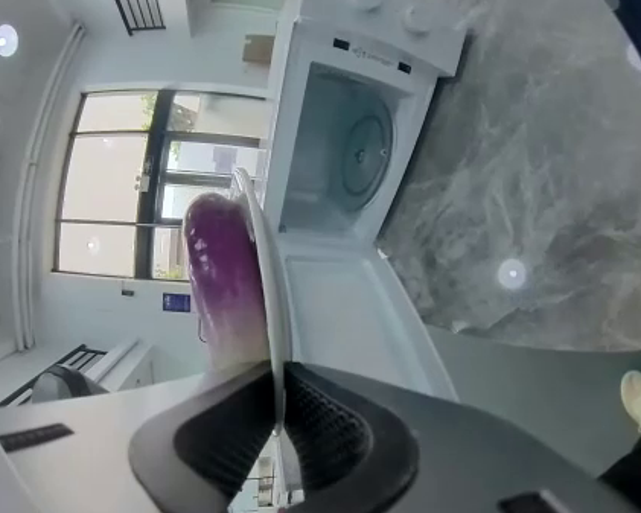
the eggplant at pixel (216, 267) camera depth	0.11 metres
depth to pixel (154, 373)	3.04 metres
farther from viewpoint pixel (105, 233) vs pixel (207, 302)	Pixel (105, 233)
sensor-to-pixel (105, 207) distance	2.77 metres
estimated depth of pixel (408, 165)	0.40 metres
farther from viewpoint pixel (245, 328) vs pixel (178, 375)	Pixel (178, 375)
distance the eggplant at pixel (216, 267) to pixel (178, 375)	4.35 metres
